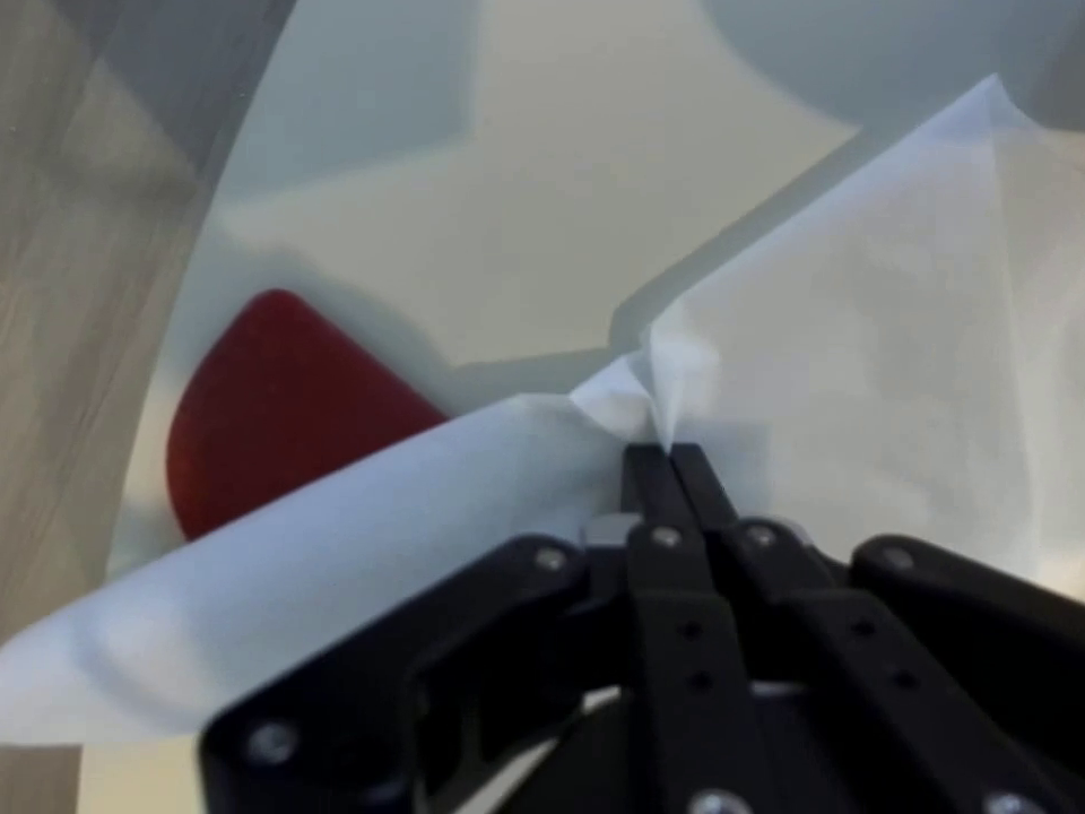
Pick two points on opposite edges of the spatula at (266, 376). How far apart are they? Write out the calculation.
Physical size ≈ 3.7 cm
Edge pixels: (238, 315), (316, 480)
Size in the image = √((316 − 238)² + (480 − 315)²) = 183 px
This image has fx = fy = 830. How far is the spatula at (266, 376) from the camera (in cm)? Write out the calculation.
Depth = focal length × physical size / size in the image = 830 × 3.7 / 183 = 16.8 cm
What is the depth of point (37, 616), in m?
1.081
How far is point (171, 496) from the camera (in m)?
0.173
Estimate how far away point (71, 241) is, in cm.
97.3
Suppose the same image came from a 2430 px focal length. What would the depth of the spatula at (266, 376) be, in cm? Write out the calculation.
Depth = focal length × physical size / size in the image = 2430 × 3.7 / 183 = 49.1 cm
